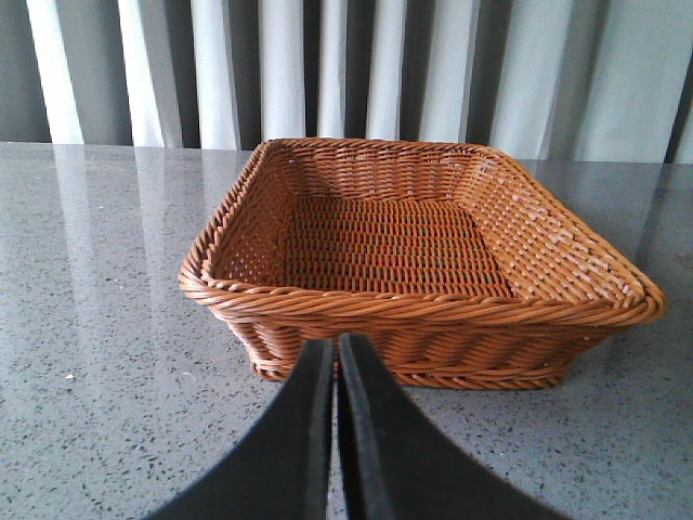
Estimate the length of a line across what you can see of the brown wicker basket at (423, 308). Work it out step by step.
Physical span ≈ 24.2 cm
Edges: (188, 253), (645, 274)
Apparent span = √((645 − 188)² + (274 − 253)²) = 457 px
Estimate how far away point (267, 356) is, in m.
0.29
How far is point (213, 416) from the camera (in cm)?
27.1
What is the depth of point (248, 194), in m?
0.40
